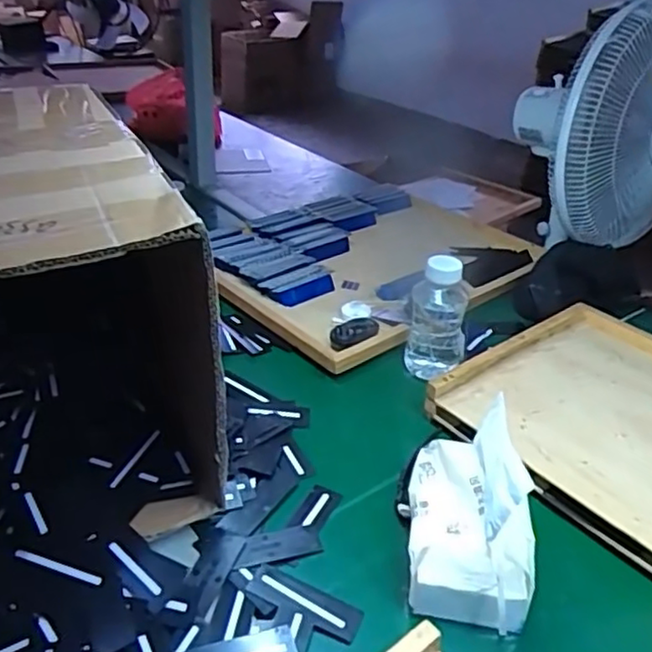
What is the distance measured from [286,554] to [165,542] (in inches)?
4.05

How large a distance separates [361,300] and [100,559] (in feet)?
1.696

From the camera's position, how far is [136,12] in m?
2.510

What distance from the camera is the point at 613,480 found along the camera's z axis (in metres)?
0.640

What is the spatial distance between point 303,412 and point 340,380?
0.081 m

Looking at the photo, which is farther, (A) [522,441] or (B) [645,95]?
(B) [645,95]

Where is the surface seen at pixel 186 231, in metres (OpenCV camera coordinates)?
(-0.094, -0.063, 0.443)

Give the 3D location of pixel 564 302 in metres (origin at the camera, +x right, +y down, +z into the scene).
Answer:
(0.331, -0.033, 0.927)

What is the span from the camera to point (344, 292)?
972 millimetres

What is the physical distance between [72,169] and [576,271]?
70.0 cm

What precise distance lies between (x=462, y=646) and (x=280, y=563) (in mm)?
160

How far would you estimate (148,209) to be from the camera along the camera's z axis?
46.3cm

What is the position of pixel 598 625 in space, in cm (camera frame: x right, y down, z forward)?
(22.0, 24.0, 55.5)

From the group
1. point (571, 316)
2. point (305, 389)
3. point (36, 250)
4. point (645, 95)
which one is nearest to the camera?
point (36, 250)

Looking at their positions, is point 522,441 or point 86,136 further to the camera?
point 522,441

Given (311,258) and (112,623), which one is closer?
(112,623)

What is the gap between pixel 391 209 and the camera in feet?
4.015

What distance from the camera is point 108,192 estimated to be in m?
0.488

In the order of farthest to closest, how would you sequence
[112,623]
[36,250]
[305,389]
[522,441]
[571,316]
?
[571,316] → [305,389] → [522,441] → [112,623] → [36,250]

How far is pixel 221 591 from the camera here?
1.802 feet

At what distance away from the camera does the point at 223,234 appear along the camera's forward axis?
1.058 metres

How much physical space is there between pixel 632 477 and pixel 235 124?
1.396m

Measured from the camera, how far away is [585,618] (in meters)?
0.562
